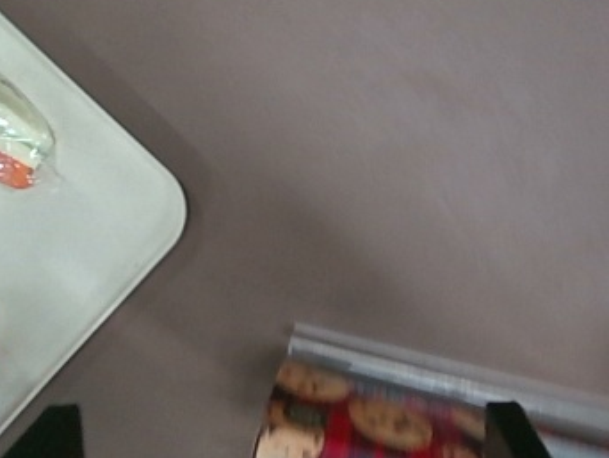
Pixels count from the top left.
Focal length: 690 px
Q1. Am I, at my fingertips, closer than 150 mm to the tray at column 54, row 252? Reply YES or NO.
A1. NO

